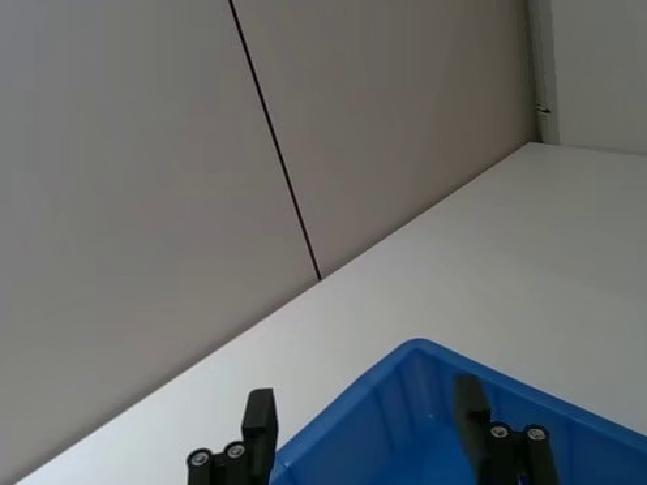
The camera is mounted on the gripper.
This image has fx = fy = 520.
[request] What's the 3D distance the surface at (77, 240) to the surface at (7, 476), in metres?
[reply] Best guess: 0.202 m.
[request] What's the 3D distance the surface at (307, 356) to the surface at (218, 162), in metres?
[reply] Best guess: 0.200 m.
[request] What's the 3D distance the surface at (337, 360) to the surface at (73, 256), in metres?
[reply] Best guess: 0.240 m.
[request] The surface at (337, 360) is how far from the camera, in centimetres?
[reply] The surface at (337, 360) sits about 46.8 cm away.
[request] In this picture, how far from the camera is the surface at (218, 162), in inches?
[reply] 19.2 in from the camera.
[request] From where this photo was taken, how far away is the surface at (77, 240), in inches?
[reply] Looks like 16.9 in.
